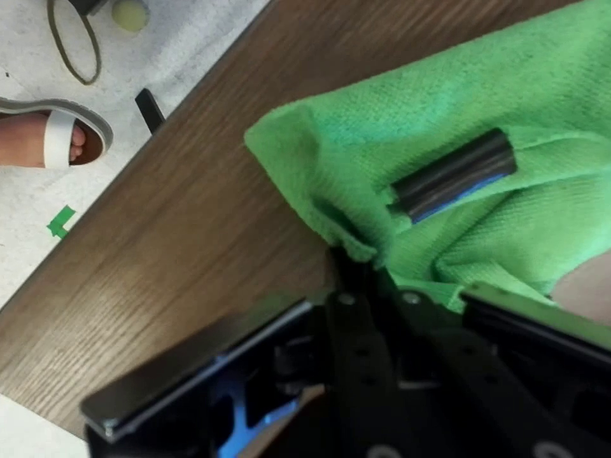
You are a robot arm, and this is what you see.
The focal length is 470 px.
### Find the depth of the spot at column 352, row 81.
Roughly 19.6 cm from the viewpoint.

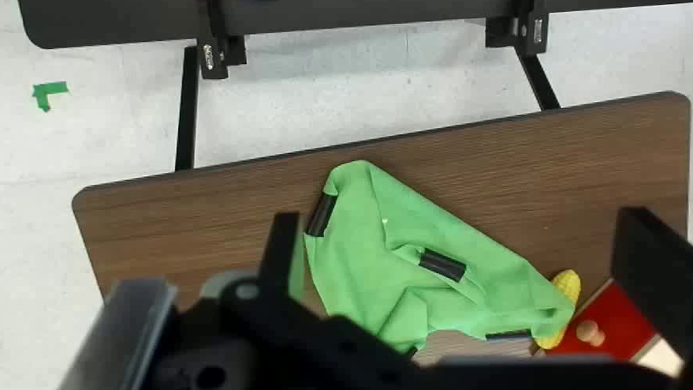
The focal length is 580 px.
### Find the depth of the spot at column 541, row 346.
Roughly 60.5 cm from the viewpoint.

